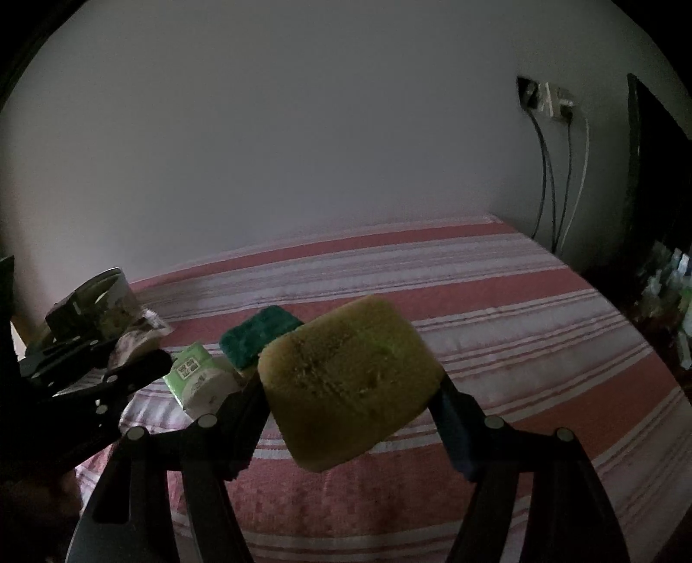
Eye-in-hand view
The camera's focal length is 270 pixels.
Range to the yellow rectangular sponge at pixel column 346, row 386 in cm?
8.7
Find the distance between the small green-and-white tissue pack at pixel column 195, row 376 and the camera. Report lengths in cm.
17.2
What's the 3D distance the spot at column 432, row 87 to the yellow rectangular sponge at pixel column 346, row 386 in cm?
52.3
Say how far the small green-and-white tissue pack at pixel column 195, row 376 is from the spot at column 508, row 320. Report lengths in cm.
28.6
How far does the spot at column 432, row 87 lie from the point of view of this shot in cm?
35.9
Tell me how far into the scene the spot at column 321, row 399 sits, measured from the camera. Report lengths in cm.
8.5
